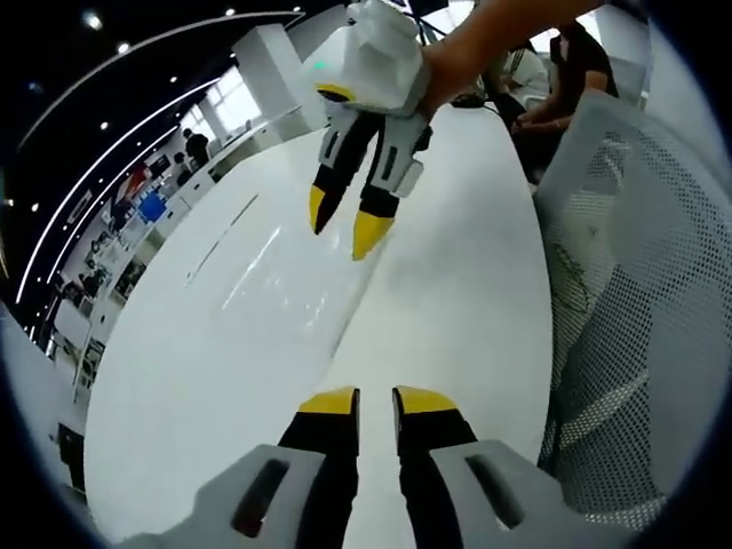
Question: Which of the point at x=391, y=273 or the point at x=461, y=76 is the shorter distance from the camera? Tell me briefly.
Answer: The point at x=461, y=76, I think.

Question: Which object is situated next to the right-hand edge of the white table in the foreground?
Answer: A grey mesh chair is next to the right-hand edge of the table.

Question: Straight-line distance, the white table at x=206, y=378 to the point at x=391, y=273? Tell me briefly.
Answer: Best guess: 269 mm.

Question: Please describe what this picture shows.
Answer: A fisheye view shows a gripper with yellow-tipped fingers facing a white tabletop, with a second similar gripper held by a person above it, a mesh-backed chair on the right and an office-like room in the background.

